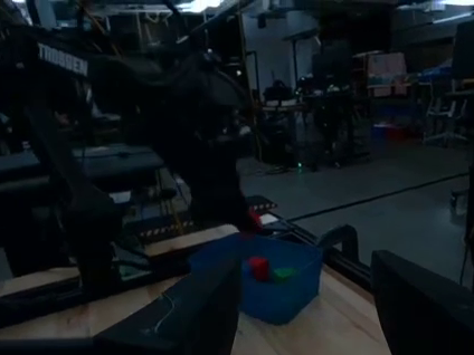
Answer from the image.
To be level with the blue bin at pixel column 273, row 300, the gripper must still advance 0.312 m.
In the gripper's camera frame, the direction toward the blue bin at pixel column 273, row 300 is down.
The sideways correction needed to align the end effector with the blue bin at pixel column 273, row 300 is 0.013 m to the left.
